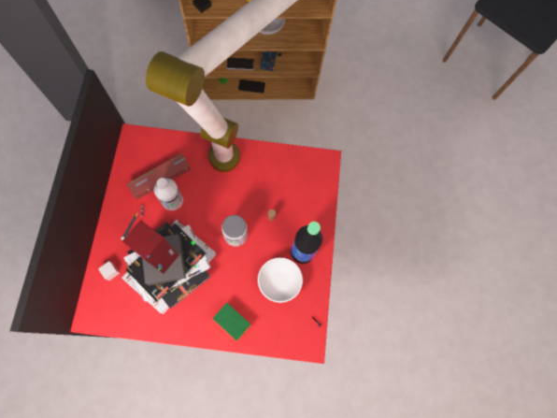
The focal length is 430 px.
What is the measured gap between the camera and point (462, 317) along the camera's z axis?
88.83 inches

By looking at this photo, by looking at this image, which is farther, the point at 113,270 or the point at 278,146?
the point at 278,146

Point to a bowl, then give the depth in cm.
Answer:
(279, 280), 134.3 cm

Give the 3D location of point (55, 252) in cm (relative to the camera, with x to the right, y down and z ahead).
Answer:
(-58.4, 11.5, 112.6)

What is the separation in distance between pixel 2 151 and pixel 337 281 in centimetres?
200.7

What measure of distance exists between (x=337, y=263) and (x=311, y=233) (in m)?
1.265

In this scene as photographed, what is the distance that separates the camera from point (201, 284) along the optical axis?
1.331 metres

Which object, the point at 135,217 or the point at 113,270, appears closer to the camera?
the point at 113,270

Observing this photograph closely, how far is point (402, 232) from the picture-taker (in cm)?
238.2

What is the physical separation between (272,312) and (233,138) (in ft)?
1.765

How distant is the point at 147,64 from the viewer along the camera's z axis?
8.639 feet

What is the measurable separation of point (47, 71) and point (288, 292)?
5.232ft

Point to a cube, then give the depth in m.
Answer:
(108, 270), 1.294 m

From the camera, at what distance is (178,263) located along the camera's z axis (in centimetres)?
122.4

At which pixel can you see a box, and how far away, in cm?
[150, 246], 101.9 cm

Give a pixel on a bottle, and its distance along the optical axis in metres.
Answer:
(168, 194), 1.285 metres

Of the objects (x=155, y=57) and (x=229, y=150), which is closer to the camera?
(x=155, y=57)

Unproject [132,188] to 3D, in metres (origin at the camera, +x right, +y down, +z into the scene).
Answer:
(-0.467, -0.066, 1.375)

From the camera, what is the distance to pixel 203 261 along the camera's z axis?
50.63 inches

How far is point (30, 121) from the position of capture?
2.486 m

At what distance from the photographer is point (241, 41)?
0.916m
